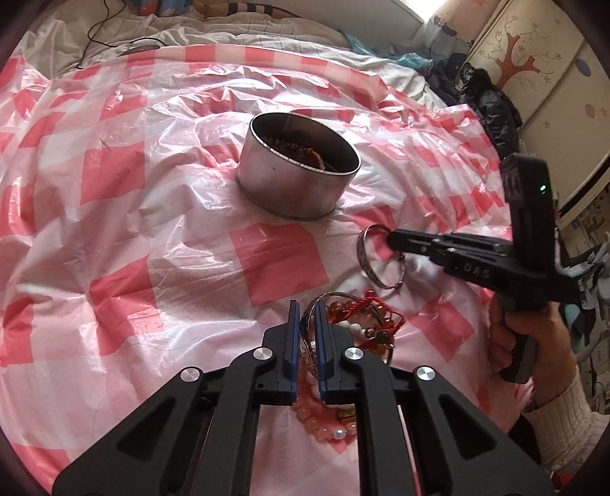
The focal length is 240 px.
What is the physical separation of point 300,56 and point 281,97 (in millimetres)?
175

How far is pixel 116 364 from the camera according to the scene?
0.086 m

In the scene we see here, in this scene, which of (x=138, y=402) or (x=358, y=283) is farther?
(x=358, y=283)

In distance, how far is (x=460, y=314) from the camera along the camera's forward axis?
7.03 inches

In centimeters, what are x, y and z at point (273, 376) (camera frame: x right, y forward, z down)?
(-1.0, 7.1, 4.3)

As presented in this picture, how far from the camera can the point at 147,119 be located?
0.161 metres

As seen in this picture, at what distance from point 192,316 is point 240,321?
0.096 ft

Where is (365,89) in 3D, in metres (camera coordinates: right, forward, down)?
(0.145, 0.440, -0.370)

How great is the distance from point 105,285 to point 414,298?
0.239 meters

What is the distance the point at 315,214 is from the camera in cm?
19.0

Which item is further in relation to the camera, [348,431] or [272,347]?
[348,431]

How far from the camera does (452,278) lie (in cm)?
20.4

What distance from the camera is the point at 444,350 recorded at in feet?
0.504

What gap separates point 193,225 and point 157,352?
0.277 feet

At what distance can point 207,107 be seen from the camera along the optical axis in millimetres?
221

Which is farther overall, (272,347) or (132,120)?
(132,120)

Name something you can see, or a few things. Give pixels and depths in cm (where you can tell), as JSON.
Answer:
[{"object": "round tin", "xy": [297, 179], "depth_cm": 15.6}, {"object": "plastic sheet", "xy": [152, 248], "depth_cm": 12.7}, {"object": "metal bangle", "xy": [310, 316]}]

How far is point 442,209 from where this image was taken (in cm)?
28.9
